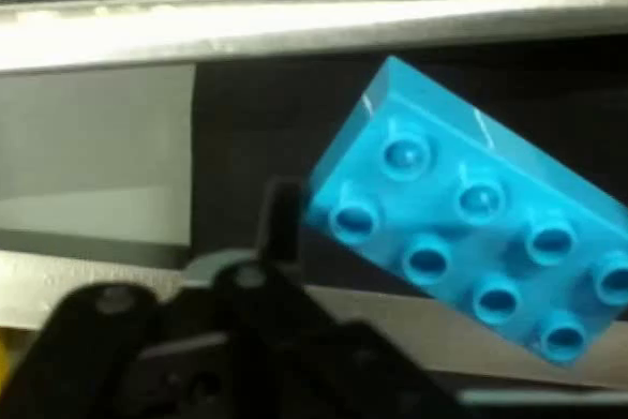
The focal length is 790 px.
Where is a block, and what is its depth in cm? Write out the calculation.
Position in the image: (451, 205)
Endpoints: (438, 298), (534, 147)
Apparent size = √((534 − 438)² + (298 − 147)²) = 179 px
Physical size ≈ 3.5 cm
Depth = focal length × physical size / apparent size = 790 × 3.5 / 179 = 15.4 cm
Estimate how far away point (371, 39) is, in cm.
22.6
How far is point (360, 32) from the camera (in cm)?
22.4
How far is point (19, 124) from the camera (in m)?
0.278
